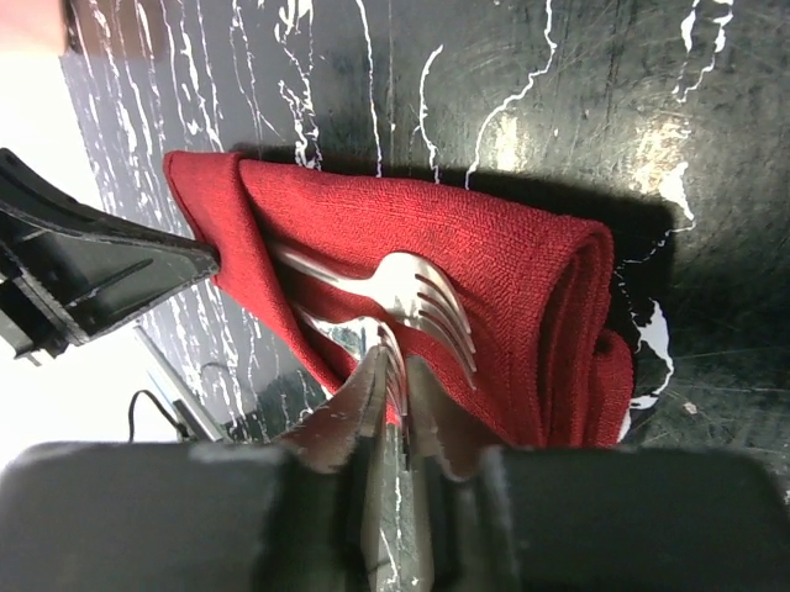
How much approach distance remains between the fingertips and the silver fork at pixel x=407, y=284?
[A] 0.7 in
[B] 2.7 in
[C] 1.4 in
[D] 5.4 in
Answer: A
If I wanted my jaws lined up with the red cloth at pixel x=527, y=270, how far would I slide sideways?
[A] right by 1.2 in
[B] left by 1.2 in
Answer: A
Give the depth of the red cloth at pixel x=527, y=270 relative to the camera.
[A] 4.3 in
[B] 2.3 in
Answer: A
